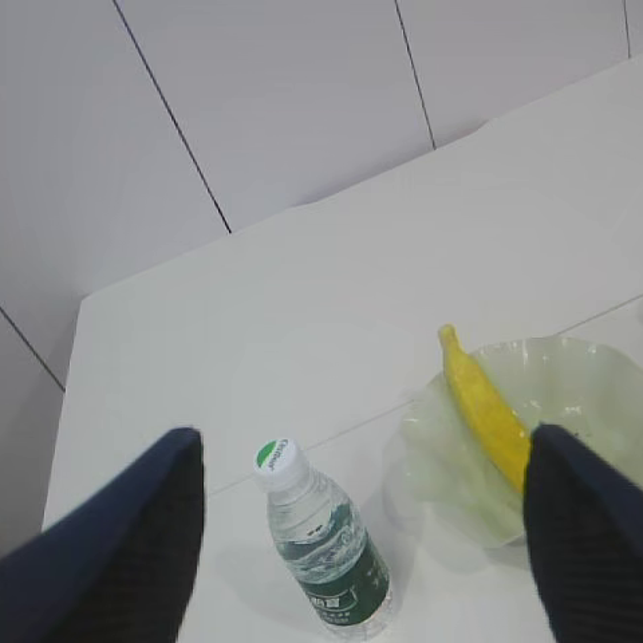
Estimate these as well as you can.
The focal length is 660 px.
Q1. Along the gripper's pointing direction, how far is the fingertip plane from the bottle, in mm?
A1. Approx. 242 millimetres.

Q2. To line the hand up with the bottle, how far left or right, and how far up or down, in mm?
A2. 23 millimetres to the left; 224 millimetres down.

